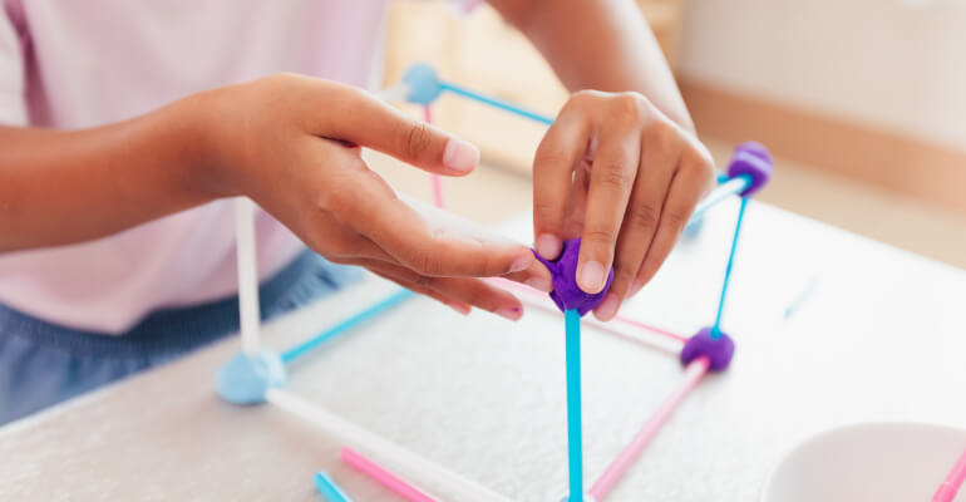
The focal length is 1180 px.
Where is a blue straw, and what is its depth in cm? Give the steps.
Position in the image: (729, 270)
Edge pixels: (714, 338), (744, 197)
Size in pixels = √((744 − 714)² + (338 − 197)²) = 144 px
True size ≈ 8.3 cm
Distance = focal length × true size ÷ size in pixels = 1180 × 8.3 ÷ 144 = 68.0 cm
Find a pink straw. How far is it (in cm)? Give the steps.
Position in the image: (434, 177)
Edge pixels: (427, 104), (440, 208)
Size in pixels = √((440 − 427)² + (208 − 104)²) = 105 px
True size ≈ 6.9 cm
Distance = focal length × true size ÷ size in pixels = 1180 × 6.9 ÷ 105 = 77.5 cm
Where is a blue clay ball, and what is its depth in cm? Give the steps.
Position in the image: (250, 377)
Edge pixels: (217, 389), (284, 364)
Size in pixels = √((284 − 217)² + (389 − 364)²) = 72 px
True size ≈ 3.9 cm
Distance = focal length × true size ÷ size in pixels = 1180 × 3.9 ÷ 72 = 63.9 cm
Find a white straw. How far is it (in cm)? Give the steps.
Position in the image: (247, 275)
Edge pixels: (242, 197), (251, 354)
Size in pixels = √((251 − 242)² + (354 − 197)²) = 157 px
True size ≈ 8.6 cm
Distance = focal length × true size ÷ size in pixels = 1180 × 8.6 ÷ 157 = 64.6 cm
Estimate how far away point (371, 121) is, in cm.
51.4
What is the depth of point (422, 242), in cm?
50.4
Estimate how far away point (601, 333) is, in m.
0.720
